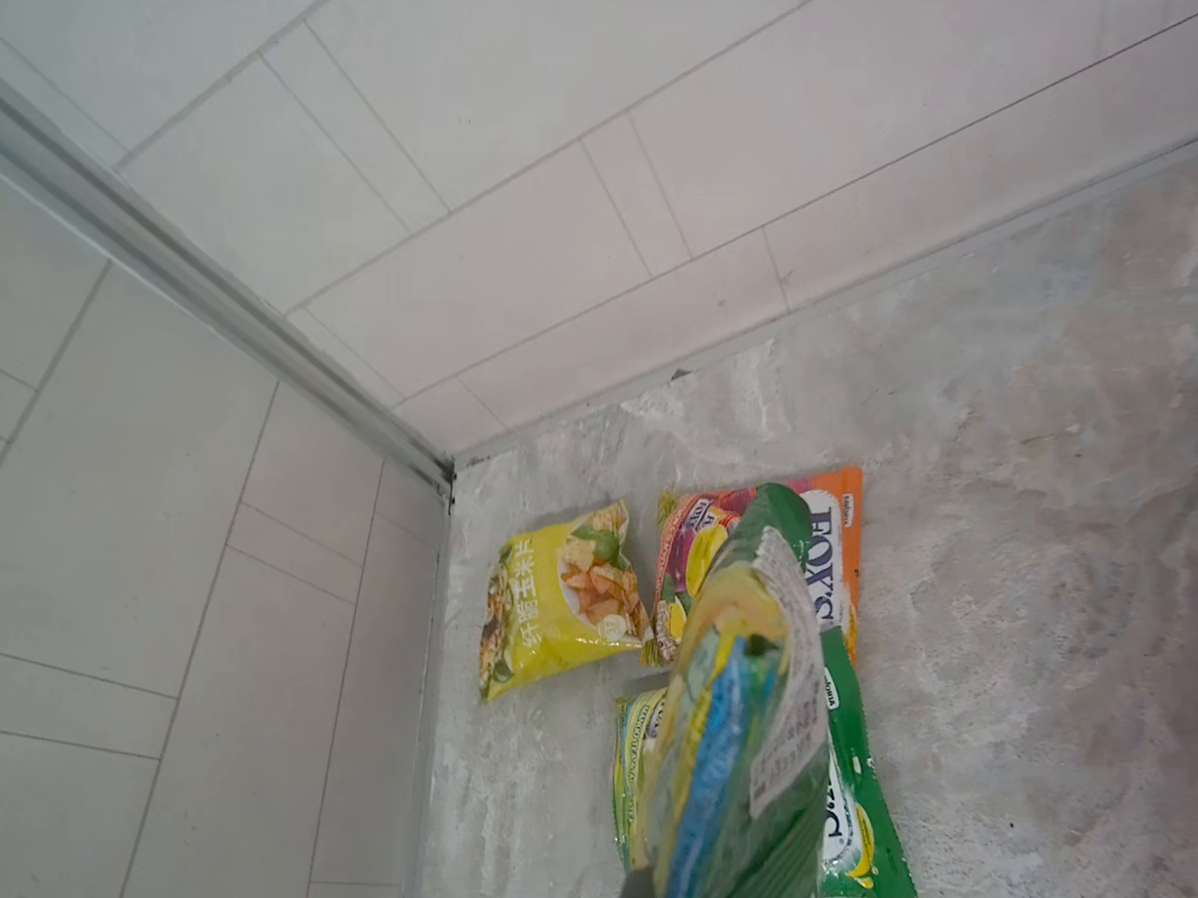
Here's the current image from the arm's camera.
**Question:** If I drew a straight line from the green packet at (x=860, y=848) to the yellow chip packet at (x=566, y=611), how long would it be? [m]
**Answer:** 0.238m

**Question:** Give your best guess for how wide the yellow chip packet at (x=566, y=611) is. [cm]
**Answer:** 12.7cm

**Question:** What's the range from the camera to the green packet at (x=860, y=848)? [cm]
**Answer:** 33.6cm

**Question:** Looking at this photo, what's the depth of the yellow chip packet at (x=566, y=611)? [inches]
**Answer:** 18.0in

